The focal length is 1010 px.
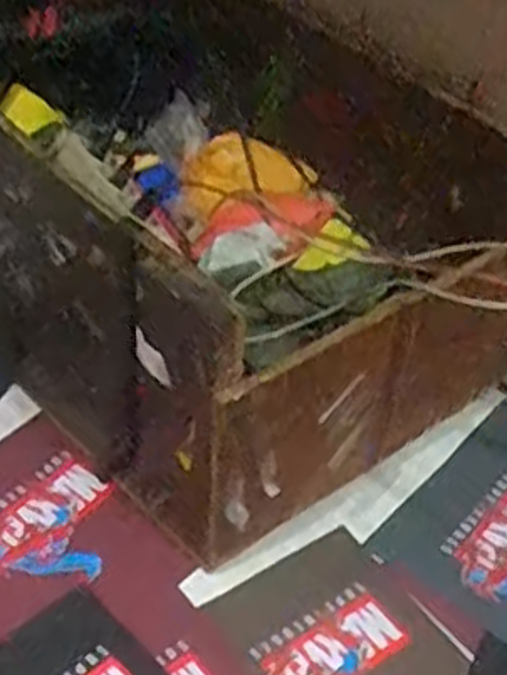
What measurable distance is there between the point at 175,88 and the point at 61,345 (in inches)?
11.32

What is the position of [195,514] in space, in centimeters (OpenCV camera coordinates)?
(-4.0, 12.3, 69.4)

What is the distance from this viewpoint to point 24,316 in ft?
2.86

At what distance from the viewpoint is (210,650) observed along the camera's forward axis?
69.5 centimetres

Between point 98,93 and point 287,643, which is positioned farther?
point 98,93

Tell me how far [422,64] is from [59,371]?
0.39 m

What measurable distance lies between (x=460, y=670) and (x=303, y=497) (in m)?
0.17

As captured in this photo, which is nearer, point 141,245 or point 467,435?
point 141,245

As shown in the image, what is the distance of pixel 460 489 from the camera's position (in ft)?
2.69

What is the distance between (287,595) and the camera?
727mm

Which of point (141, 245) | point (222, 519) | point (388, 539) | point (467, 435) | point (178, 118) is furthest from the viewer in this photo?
point (178, 118)

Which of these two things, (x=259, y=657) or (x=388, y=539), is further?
(x=388, y=539)

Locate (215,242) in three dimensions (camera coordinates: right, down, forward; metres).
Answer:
(-0.032, -0.080, 0.889)

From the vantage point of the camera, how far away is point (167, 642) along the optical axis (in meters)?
0.69

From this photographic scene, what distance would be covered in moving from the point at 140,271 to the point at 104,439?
21.8 centimetres

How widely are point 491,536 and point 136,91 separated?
525mm

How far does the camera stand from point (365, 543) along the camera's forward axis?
77.6cm

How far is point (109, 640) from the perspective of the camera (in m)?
0.69

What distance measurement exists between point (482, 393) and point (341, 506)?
0.18m

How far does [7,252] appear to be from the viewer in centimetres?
84.7

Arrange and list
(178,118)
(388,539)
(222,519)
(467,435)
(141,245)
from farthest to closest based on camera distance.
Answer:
(178,118)
(467,435)
(388,539)
(222,519)
(141,245)

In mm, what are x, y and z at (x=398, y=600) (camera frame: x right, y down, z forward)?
(108, 195, 733)

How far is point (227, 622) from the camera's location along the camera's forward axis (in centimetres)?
71.2
